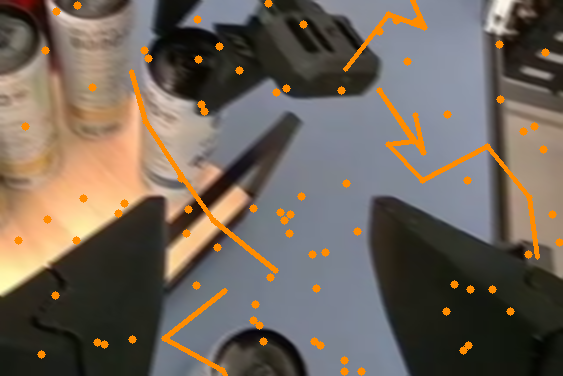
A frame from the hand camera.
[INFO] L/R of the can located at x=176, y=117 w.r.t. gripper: Left
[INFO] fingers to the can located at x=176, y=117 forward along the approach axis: 23.6 centimeters
